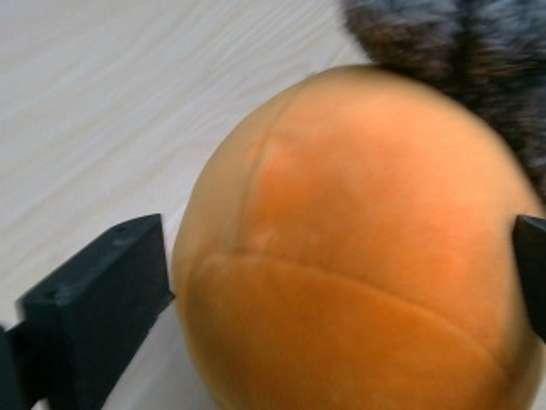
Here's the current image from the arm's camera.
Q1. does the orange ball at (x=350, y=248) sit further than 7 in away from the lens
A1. No

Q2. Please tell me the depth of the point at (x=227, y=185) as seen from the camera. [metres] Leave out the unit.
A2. 0.089

